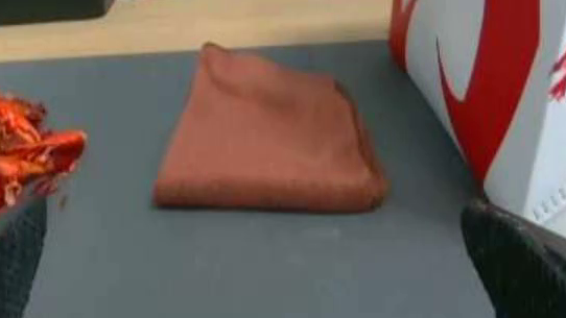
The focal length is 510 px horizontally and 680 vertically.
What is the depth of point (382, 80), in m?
0.487
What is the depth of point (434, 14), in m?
0.390
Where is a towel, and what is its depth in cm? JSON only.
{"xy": [268, 137], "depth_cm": 37.0}
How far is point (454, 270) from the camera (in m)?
0.278
